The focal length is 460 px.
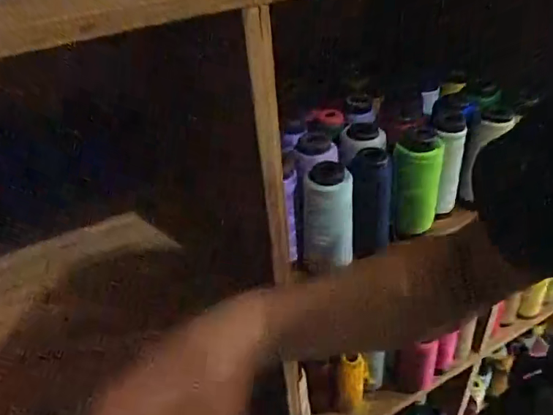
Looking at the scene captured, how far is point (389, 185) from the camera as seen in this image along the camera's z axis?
1.409ft

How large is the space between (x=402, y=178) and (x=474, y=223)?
0.13m

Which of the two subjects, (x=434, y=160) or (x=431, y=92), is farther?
(x=431, y=92)

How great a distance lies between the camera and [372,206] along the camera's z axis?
0.44 m

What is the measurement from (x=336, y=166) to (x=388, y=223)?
0.317 ft

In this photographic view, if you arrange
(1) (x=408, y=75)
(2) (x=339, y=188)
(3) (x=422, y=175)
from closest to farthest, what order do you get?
(2) (x=339, y=188)
(3) (x=422, y=175)
(1) (x=408, y=75)

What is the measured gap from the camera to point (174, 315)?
41.6 cm

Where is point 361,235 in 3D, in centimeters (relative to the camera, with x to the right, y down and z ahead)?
(8.6, 2.8, 46.3)

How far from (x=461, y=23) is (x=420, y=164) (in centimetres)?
14.3

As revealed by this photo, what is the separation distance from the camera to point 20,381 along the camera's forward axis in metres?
0.39

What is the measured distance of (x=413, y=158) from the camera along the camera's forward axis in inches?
16.40

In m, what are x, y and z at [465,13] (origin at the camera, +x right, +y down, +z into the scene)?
(0.176, -0.181, 0.426)

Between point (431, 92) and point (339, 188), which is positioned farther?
point (431, 92)

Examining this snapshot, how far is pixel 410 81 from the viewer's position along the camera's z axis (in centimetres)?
49.5

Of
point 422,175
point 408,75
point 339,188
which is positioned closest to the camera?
point 339,188

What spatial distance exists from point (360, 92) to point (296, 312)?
0.24 meters

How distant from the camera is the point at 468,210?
500 mm

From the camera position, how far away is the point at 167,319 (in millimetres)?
416

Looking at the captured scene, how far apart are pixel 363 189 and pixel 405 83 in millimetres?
149

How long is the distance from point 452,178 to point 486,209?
61 mm

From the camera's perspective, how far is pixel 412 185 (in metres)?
0.43

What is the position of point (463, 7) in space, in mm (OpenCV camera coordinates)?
(168, -180, 412)
